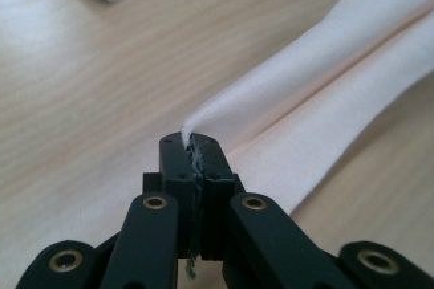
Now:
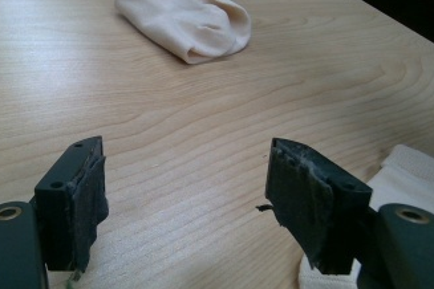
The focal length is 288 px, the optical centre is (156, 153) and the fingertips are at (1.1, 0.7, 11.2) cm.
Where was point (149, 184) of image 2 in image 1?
[68, 135]
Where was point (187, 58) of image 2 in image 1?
out of view
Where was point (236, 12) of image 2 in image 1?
out of view
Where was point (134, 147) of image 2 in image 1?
[55, 102]
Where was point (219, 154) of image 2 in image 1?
[140, 92]
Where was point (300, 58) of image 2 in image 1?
out of view
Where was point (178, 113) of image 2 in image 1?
[100, 58]
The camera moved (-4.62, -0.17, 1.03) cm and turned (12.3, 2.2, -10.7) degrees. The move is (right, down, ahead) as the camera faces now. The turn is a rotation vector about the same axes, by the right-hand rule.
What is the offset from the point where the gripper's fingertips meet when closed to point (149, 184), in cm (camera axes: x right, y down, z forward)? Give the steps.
Match in image 1: (68, 135)
Lens distortion: small
Without the rotation = (68, 135) rotated by (-12.3, -2.2, 10.7) degrees = (55, 180)
Shift in x = 55 - 149 = -94 px
Pixels from centre = 55 - 156 = -101 px
Depth = (focal length * move right - pixels from centre * move ahead) / shift = (288 * (-4.62) - (-101) * 1.03) / (-94) = (-1330.56 - (-104.03)) / (-94) = -1226.53 / (-94) = 13.0 cm
Right of the camera = (x - centre x) * depth / focal length = (149 - 156) * 13.0 / 288 = -0.3 cm
Down from the camera = (y - centre y) * depth / focal length = (184 - 153) * 13.0 / 288 = 1.4 cm
From the fingertips = (right, down, depth) - fingertips = (-0.3, 1.4, 13.0) - (1.1, 0.7, 11.2) = (-1.4, 0.7, 1.8) cm
Would closing now pinch that exact spot? no
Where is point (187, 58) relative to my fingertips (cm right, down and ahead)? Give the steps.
Match in image 1: out of view, so can't triangulate
Depth by eye: about 20.0 cm
Right of the camera = (x - centre x) * depth / focal length = (187 - 156) * 20.0 / 288 = 2.2 cm
Down from the camera = (y - centre y) * depth / focal length = (58 - 153) * 20.0 / 288 = -6.6 cm
From the fingertips = (right, down, depth) - fingertips = (2.2, -6.6, 20.0) - (1.1, 0.7, 11.2) = (1.1, -7.3, 8.8) cm
Would closing now pinch that exact spot? no
